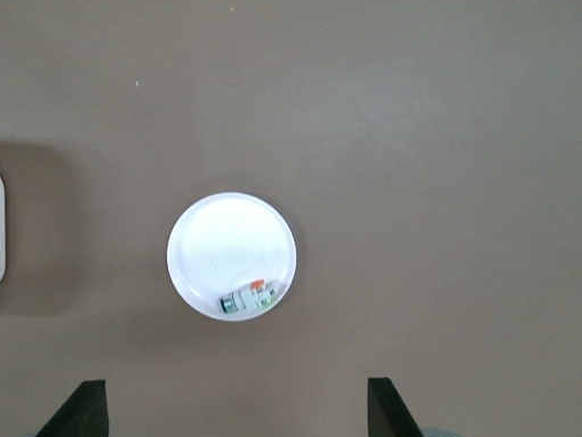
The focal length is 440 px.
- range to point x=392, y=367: 66.5 centimeters
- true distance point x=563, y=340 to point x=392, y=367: 25.2 centimeters
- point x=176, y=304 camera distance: 65.0 centimeters
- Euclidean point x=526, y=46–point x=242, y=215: 45.4 centimeters
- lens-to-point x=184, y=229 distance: 63.2 centimeters
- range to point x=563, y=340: 66.5 centimeters
